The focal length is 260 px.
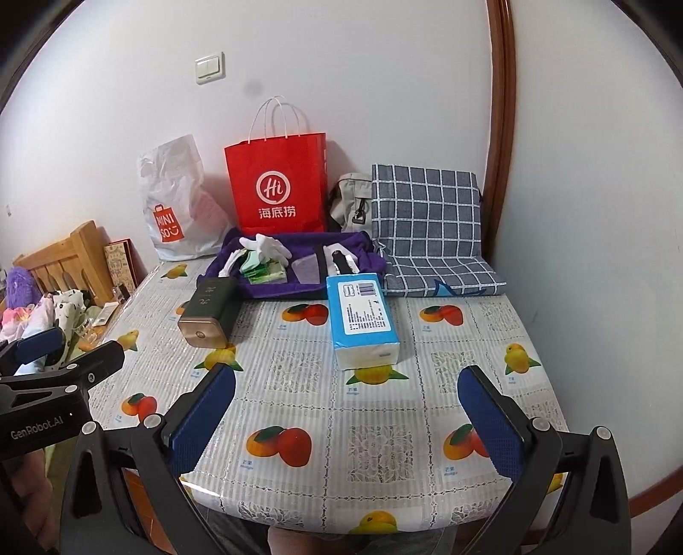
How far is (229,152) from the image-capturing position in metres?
0.521

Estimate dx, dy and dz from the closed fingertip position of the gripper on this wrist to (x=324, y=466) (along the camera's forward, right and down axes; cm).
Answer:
(13.1, -2.8, 17.1)

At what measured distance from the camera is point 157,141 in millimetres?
559

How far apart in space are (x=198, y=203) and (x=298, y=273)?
306 mm

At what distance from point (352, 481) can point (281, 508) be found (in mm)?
90

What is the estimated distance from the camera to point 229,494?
219mm

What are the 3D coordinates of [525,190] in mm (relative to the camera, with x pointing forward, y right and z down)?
(542, 469, -264)

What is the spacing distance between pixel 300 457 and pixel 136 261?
1.014m

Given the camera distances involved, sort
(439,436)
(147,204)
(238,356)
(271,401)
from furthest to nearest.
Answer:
(147,204), (238,356), (271,401), (439,436)

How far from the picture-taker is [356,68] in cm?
49.7

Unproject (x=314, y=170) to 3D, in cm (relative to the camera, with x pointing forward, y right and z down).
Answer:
(55.7, -7.5, -27.6)

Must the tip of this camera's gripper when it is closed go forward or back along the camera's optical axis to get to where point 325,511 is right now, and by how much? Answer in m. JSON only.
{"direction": "forward", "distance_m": 0.085}

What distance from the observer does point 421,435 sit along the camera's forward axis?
11.32 inches

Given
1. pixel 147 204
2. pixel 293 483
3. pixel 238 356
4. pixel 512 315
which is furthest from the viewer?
pixel 147 204

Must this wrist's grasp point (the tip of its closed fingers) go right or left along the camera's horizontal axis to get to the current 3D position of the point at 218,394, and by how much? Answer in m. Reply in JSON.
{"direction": "left", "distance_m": 0.053}

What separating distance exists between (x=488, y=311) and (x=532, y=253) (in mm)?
254

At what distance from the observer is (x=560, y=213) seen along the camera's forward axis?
1.382 ft

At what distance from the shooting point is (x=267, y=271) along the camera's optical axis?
523mm

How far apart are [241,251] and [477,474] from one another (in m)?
0.592

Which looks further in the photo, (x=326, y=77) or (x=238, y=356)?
(x=326, y=77)

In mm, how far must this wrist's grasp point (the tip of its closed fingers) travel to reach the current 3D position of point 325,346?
289

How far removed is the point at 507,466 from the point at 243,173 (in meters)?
0.672

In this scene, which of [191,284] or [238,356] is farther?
[191,284]

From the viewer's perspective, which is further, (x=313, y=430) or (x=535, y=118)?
(x=535, y=118)

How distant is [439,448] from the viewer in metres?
0.270

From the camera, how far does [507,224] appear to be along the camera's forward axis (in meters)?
0.650

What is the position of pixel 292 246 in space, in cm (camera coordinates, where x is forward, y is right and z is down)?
(64.1, -13.8, -10.9)
